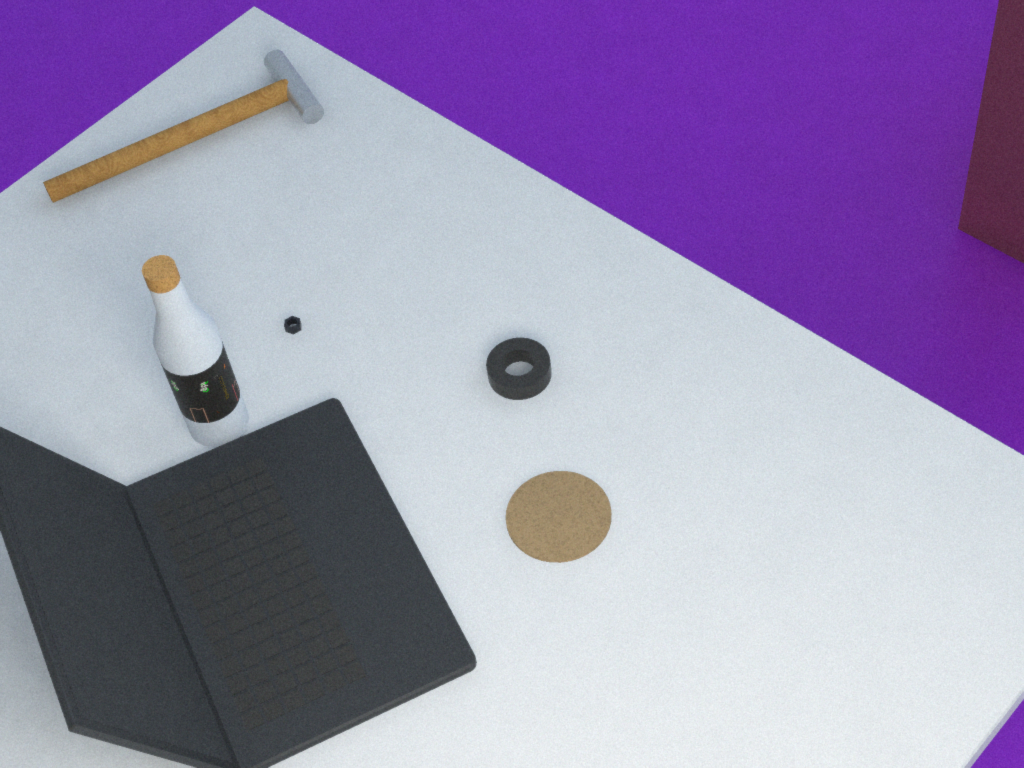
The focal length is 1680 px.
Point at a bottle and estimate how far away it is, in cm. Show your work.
Position in the image: (194, 359)
Edge pixels: (160, 361), (220, 337)
Size in pixels = √((220 − 160)² + (361 − 337)²) = 65 px
True size ≈ 5.9 cm
Distance from the camera = focal length × true size ÷ size in pixels = 1680 × 5.9 ÷ 65 = 152.5 cm
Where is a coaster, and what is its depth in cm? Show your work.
Position in the image: (558, 516)
Edge pixels: (506, 517), (611, 517)
Size in pixels = 611 − 506 = 105 px
True size ≈ 9.7 cm
Distance from the camera = focal length × true size ÷ size in pixels = 1680 × 9.7 ÷ 105 = 155.2 cm
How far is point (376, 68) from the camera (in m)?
3.191
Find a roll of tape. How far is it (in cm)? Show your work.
Position in the image: (522, 382)
Edge pixels: (487, 372), (550, 365)
Size in pixels = √((550 − 487)² + (372 − 365)²) = 63 px
True size ≈ 6.2 cm
Distance from the camera = focal length × true size ÷ size in pixels = 1680 × 6.2 ÷ 63 = 165.3 cm
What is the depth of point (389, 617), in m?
1.488
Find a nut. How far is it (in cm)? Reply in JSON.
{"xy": [290, 322], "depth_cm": 171.7}
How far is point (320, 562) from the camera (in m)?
1.530
